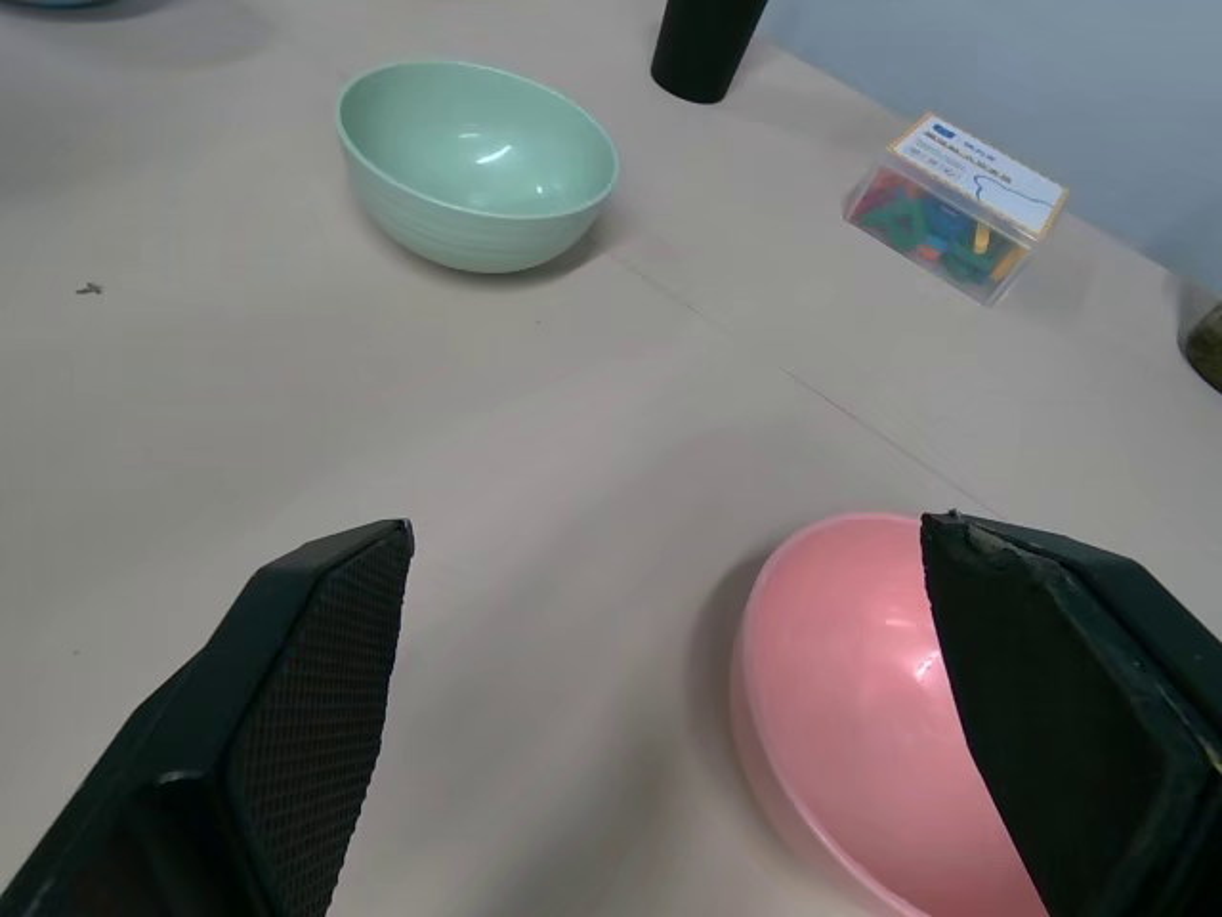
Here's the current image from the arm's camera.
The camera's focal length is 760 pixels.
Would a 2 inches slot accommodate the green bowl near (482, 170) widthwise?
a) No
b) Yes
a
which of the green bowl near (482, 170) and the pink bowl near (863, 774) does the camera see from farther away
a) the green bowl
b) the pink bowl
a
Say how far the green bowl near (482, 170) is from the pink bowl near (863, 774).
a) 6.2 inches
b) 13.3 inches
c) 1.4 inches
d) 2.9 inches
b
